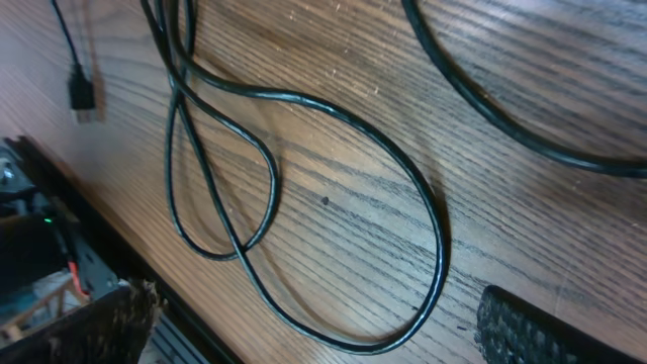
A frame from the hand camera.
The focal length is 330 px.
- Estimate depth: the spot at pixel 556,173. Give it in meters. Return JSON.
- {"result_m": 0.114}
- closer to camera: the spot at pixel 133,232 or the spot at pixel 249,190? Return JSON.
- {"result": "spot at pixel 249,190"}
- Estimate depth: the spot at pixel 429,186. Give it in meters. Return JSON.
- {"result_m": 0.139}
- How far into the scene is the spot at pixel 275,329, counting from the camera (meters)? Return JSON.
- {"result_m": 0.224}
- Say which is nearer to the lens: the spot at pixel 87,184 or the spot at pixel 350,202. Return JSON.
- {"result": "spot at pixel 350,202"}
